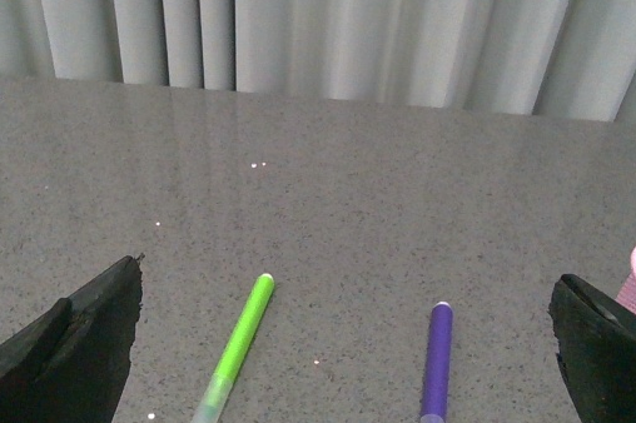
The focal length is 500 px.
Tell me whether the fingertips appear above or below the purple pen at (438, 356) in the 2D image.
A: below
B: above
B: above
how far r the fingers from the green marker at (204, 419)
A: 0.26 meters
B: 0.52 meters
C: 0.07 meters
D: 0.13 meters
A: 0.26 meters
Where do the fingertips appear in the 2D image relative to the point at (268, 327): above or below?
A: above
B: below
A: above
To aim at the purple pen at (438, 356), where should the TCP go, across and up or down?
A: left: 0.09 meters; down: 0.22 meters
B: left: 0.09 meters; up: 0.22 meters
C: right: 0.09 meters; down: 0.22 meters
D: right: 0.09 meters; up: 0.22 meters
C: right: 0.09 meters; down: 0.22 meters
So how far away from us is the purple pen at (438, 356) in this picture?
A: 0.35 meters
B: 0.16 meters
A: 0.35 meters
